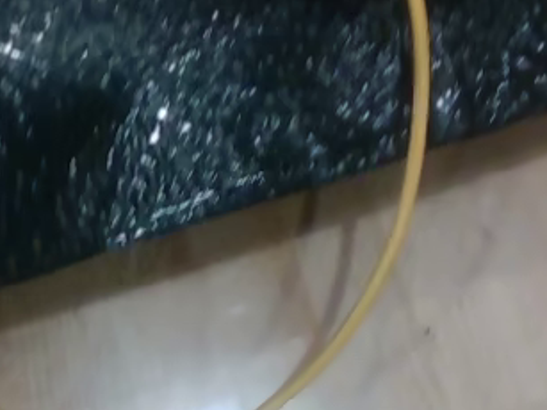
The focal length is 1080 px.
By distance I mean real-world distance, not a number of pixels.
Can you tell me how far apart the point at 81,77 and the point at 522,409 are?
0.783 feet

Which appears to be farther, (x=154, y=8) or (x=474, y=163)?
(x=474, y=163)

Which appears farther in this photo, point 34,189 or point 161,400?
point 161,400

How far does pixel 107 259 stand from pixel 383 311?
12.5 cm

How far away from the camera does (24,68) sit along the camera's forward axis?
16.04 inches

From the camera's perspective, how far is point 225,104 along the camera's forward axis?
418 millimetres

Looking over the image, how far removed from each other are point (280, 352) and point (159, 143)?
121mm

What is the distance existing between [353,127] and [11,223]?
135 mm

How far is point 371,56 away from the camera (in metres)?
0.43

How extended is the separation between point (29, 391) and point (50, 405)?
1.1cm

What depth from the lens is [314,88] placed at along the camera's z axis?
424 millimetres

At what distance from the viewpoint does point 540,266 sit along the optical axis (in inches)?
19.72

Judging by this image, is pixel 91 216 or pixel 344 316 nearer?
pixel 91 216

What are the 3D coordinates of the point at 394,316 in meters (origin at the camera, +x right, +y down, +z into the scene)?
(0.054, 0.049, 0.486)

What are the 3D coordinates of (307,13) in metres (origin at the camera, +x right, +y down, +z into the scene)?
(0.013, -0.075, 0.435)

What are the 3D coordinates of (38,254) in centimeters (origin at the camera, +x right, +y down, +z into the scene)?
(-8.6, 1.8, 39.3)

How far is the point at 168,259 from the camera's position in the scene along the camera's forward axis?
0.48 metres

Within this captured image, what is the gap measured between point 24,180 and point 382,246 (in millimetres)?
173

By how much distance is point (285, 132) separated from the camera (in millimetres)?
417

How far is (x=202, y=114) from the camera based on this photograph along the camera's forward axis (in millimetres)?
415

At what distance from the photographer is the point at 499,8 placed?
0.45m
